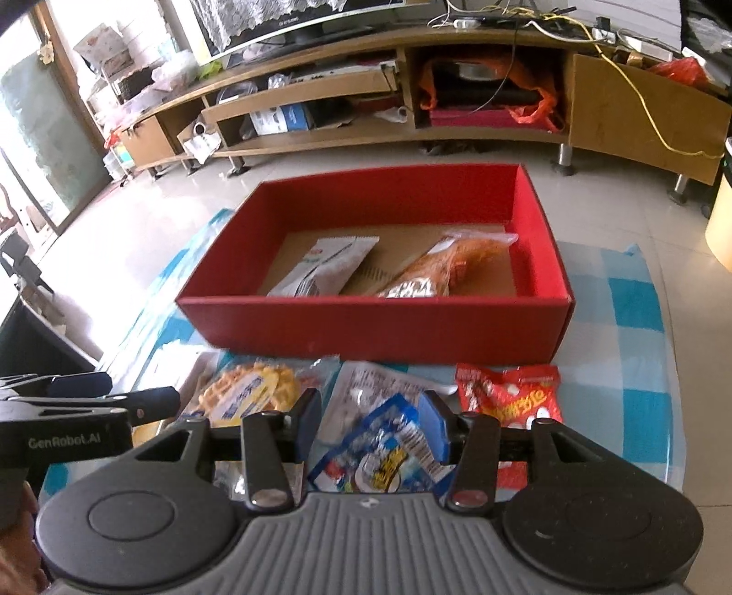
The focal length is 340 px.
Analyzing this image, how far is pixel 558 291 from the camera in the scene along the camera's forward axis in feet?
0.602

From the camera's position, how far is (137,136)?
3.877ft

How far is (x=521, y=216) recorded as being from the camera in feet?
0.926

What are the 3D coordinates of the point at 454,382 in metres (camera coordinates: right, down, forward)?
(0.059, 0.045, 0.230)

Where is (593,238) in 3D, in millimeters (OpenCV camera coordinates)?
(486, -173, 611)

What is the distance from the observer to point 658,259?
0.538m

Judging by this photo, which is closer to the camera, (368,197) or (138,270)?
(368,197)

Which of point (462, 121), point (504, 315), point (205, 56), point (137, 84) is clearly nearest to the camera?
point (504, 315)

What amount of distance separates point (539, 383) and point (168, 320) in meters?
0.362

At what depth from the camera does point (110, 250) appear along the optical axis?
116.8cm

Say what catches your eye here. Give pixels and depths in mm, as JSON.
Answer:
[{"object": "red box", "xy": [375, 330], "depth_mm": 219}, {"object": "blue snack packet", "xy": [384, 452], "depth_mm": 195}]

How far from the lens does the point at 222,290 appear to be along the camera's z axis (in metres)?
0.287

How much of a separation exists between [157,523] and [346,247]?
297 mm

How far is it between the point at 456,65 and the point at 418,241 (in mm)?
669

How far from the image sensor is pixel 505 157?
33.07 inches

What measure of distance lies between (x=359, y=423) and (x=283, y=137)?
1.033m

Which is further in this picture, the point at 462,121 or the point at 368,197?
the point at 462,121

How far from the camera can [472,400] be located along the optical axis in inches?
7.94
